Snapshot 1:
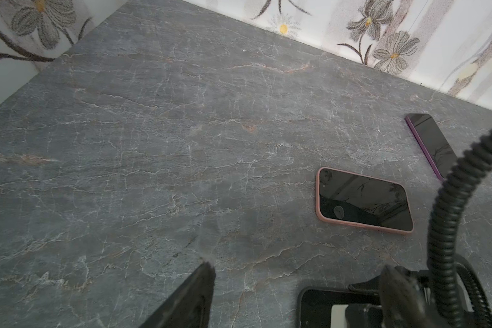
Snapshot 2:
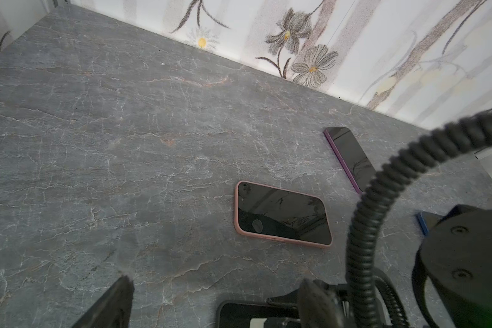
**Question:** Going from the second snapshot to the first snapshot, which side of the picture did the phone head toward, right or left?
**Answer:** right

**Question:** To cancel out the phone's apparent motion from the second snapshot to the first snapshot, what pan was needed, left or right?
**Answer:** right

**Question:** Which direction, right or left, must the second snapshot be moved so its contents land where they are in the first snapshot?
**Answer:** right

